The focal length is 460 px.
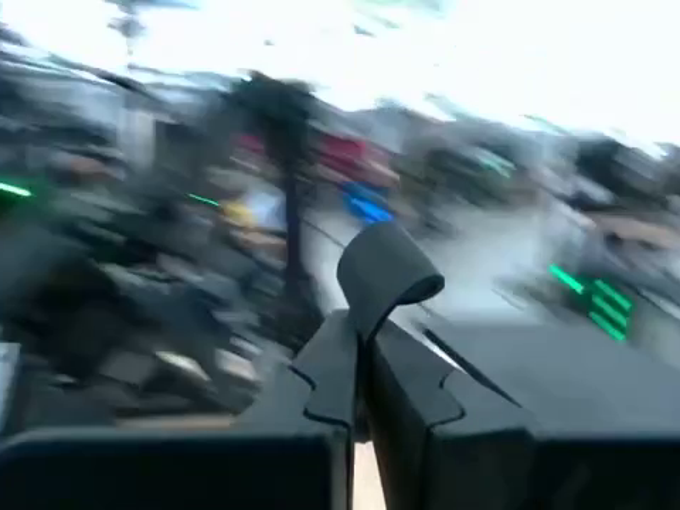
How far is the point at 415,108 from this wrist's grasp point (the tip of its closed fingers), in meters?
3.334

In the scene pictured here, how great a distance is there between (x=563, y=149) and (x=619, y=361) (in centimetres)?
314.3

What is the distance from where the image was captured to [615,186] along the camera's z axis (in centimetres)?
307.7

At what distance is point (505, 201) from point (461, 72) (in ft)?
3.148

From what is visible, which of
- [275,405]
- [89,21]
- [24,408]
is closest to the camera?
[275,405]

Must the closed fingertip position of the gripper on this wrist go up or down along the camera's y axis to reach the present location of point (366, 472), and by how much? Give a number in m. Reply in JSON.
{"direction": "down", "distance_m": 0.226}

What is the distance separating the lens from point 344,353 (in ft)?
0.265

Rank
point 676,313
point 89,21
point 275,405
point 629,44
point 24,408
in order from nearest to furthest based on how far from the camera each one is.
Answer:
point 275,405, point 24,408, point 89,21, point 676,313, point 629,44

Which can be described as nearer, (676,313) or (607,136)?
(676,313)

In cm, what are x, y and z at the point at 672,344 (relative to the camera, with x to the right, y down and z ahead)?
(191.4, 52.0, 273.4)

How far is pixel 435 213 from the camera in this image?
3427 mm

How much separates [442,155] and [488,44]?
780mm

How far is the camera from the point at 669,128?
121.14 inches

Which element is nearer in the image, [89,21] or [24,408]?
[24,408]

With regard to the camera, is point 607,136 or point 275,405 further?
point 607,136

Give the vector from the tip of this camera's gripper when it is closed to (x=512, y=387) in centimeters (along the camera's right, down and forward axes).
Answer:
(15.1, 10.2, 31.6)

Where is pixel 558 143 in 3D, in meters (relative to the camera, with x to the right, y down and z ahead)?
(1.517, -0.773, 3.261)

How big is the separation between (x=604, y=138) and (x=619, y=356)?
10.163 feet

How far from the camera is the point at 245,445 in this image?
3.4cm

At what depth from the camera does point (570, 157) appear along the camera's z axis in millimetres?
3273

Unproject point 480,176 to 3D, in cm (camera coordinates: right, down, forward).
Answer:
(101.3, -56.8, 337.6)

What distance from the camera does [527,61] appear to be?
315.1 cm

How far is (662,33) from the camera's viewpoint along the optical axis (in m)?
2.984

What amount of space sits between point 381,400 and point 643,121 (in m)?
3.725

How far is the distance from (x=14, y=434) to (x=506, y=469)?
0.596 metres

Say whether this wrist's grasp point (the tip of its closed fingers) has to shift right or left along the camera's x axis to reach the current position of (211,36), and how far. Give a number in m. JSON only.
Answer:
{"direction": "left", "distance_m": 0.835}

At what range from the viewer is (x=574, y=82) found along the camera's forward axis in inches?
123.51
